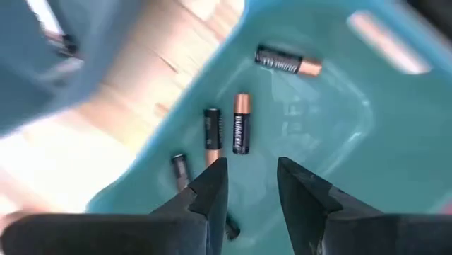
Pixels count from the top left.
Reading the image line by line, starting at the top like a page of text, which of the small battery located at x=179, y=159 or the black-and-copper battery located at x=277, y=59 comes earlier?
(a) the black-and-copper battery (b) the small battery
a

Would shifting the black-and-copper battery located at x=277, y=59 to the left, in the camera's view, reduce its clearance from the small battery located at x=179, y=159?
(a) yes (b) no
a

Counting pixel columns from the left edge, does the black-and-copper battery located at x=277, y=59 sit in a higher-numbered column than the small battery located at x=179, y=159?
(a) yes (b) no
a

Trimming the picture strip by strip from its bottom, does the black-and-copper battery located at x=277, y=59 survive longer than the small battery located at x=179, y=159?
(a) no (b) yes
b

